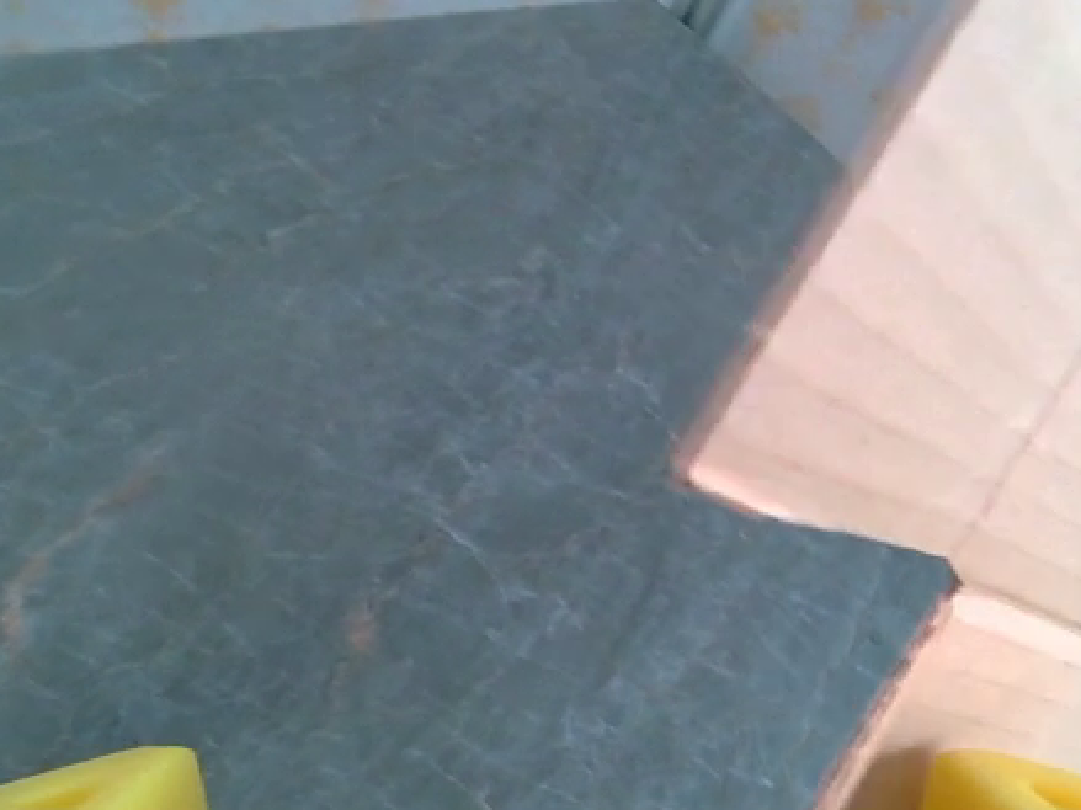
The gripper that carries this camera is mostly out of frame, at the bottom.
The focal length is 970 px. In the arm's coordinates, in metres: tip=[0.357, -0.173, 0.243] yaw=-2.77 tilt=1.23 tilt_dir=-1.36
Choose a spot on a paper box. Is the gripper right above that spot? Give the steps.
Paper box: pixel (1055, 409)
Where the gripper would land: below the image
Offset right in the image ≈ 0.025 m
Offset up in the image ≈ 0.019 m
Image right, in the arm's axes = (cos(yaw), sin(yaw)) = (cos(-2.77), sin(-2.77)) = (-0.932, -0.363)
Image up, in the arm's axes = (-sin(yaw), cos(yaw)) = (0.363, -0.932)
Move = offset right · image right + offset up · image up = 0.025 · (-0.932, -0.363) + 0.019 · (0.363, -0.932) = (-0.016, -0.027) m
Target = tip + move = (0.357, -0.173) + (-0.016, -0.027) = (0.341, -0.200) m
Distance to move = √((-0.016)² + (-0.027)²) = 0.031 m
Lined up (within 0.02 m)? 0.031 ≥ 0.02, so no
